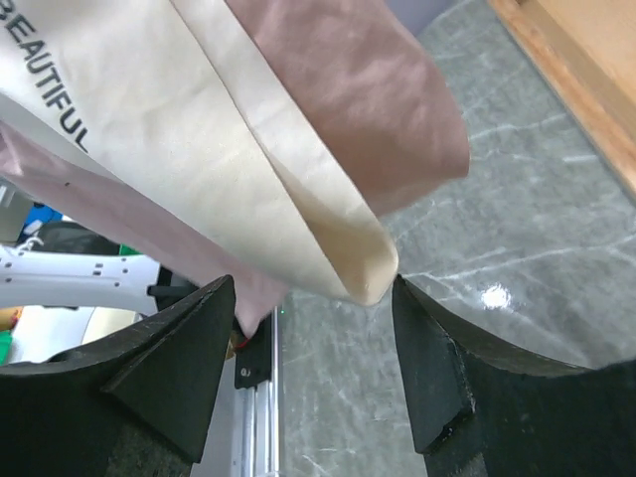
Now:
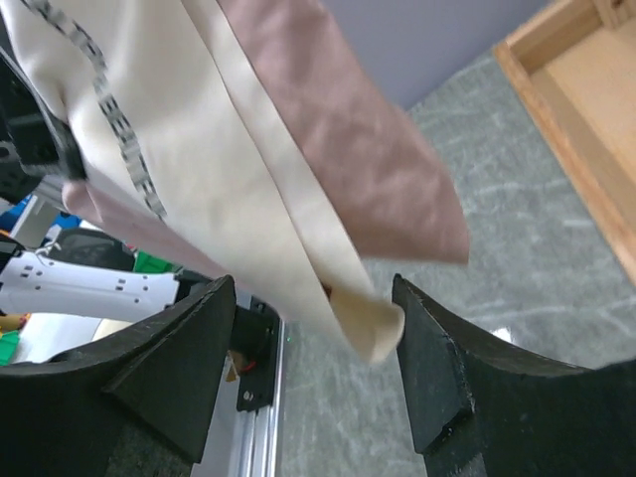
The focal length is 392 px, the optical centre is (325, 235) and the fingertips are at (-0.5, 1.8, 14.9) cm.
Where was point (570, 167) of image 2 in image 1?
[571, 95]
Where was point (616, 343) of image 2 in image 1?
[629, 280]
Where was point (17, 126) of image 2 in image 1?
out of view
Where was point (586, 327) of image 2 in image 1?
[596, 266]
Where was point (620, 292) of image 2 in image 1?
[630, 226]
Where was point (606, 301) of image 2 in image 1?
[616, 237]
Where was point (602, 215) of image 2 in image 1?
[609, 141]
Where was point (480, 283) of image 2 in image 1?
[478, 233]
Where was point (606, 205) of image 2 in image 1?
[613, 129]
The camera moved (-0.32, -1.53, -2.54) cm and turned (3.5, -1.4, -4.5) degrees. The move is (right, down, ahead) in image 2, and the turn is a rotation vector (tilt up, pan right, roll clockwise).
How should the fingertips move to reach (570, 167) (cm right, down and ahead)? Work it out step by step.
Match in image 1: (571, 95)
Lens distortion: small
With the camera's turn undone = (571, 95) rotated by (-3.5, 1.4, 4.5) degrees = (589, 139)
Disparity in y = 139 − 167 = -28 px
Pixels from centre = 139 − 235 = -96 px
Depth = (focal length × move down − pixels from centre × move ahead) ÷ disparity = (392 × (-1.53) − (-96) × (-2.54)) ÷ (-28) = (-599.76 − 243.84) ÷ (-28) = -843.6 ÷ (-28) = 30.1 cm
Right of the camera ≈ 19.1 cm
Down from the camera ≈ -5.3 cm
From the fingertips = (right, down, depth) − fingertips = (19.1, -5.3, 30.1) − (-0.5, 1.8, 14.9) = (19.6, -7.1, 15.2) cm
Between the fingers? no
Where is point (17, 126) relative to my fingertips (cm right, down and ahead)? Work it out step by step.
Match in image 1: out of view, so can't triangulate
Estimated depth ≈ 18.6 cm
Right of the camera ≈ -14.9 cm
Down from the camera ≈ -5.3 cm
From the fingertips = (right, down, depth) − fingertips = (-14.9, -5.3, 18.6) − (-0.5, 1.8, 14.9) = (-14.4, -7.1, 3.7) cm
Between the fingers? no
